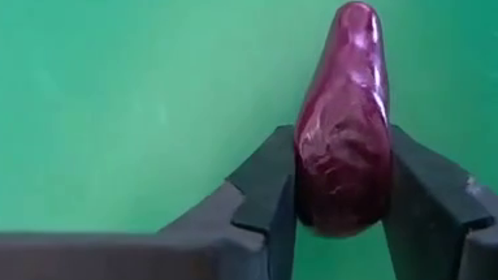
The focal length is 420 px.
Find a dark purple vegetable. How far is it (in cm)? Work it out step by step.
Location: (343, 153)
Edges: (297, 120), (386, 119)
Size in pixels = sqrt((386 - 297)^2 + (120 - 119)^2) = 89 px
True size ≈ 2.0 cm
Depth = focal length * true size / size in pixels = 420 * 2.0 / 89 = 9.4 cm
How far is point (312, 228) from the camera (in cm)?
9.5
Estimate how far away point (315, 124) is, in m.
0.092
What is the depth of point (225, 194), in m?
0.069
